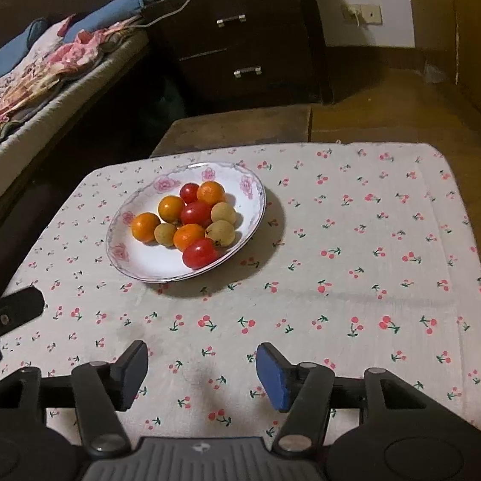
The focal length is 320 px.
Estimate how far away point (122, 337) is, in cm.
31.1
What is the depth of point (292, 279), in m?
0.286
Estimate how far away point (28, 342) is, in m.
0.347
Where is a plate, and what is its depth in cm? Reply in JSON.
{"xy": [130, 258], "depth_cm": 35.0}
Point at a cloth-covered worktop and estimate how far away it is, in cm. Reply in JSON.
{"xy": [369, 277], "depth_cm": 25.8}
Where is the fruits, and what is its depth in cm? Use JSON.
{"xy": [189, 229], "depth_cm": 32.5}
